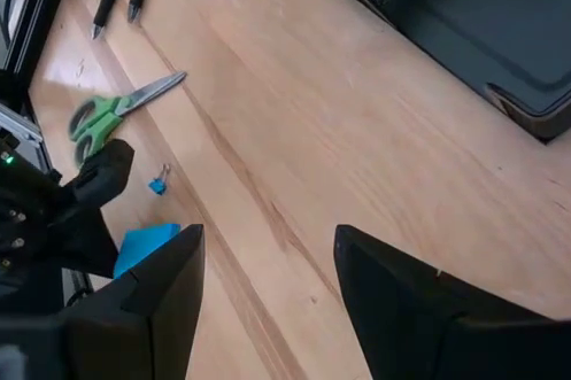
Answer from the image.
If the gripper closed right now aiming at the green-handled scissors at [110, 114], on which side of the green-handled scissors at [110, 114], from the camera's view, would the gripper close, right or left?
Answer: right
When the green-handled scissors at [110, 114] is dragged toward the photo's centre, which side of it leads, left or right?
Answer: right
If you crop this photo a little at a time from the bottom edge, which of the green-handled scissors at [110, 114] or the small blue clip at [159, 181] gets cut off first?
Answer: the small blue clip
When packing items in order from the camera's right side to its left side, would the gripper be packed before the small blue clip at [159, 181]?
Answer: yes
